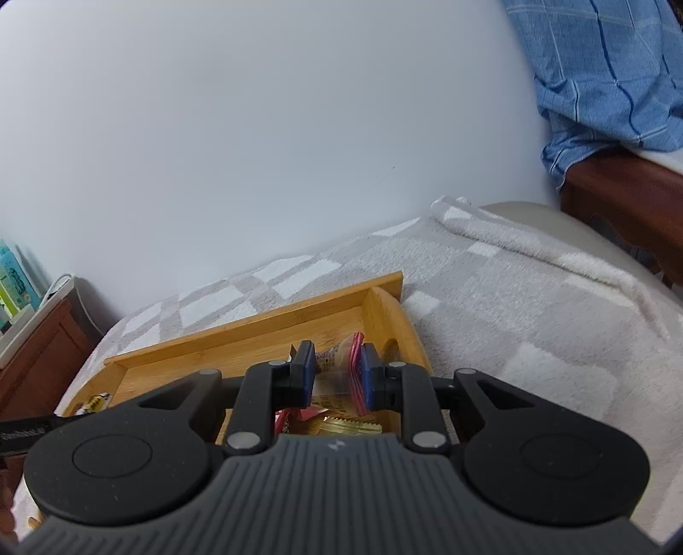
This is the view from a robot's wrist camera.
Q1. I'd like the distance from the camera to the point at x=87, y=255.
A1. 52.4 cm

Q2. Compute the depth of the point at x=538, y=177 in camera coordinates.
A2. 44.6 cm

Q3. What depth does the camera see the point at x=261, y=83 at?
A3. 38.8 cm

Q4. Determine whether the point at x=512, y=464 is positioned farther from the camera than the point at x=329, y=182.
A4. No

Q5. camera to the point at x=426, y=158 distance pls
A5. 44.4 cm

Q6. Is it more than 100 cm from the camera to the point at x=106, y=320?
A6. No

